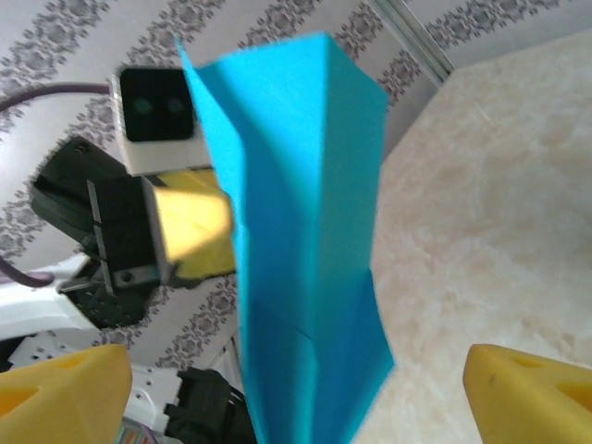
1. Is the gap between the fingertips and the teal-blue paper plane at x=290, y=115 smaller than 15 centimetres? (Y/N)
Y
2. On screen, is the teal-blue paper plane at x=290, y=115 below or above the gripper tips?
above
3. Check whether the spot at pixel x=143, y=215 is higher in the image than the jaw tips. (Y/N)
Y
